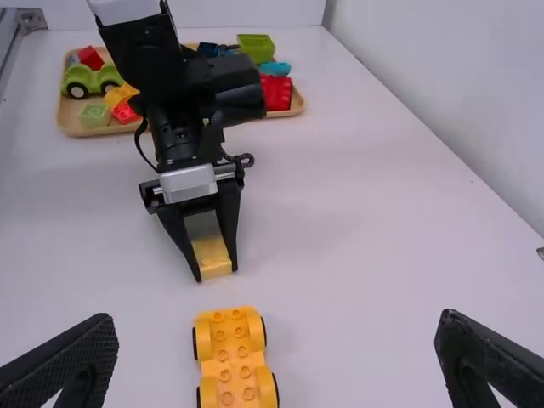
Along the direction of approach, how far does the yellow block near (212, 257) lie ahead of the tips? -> ~21 centimetres.
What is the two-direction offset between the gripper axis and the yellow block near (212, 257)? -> 6 centimetres left; 12 centimetres down.
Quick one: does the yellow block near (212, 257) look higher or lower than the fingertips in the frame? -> Higher.
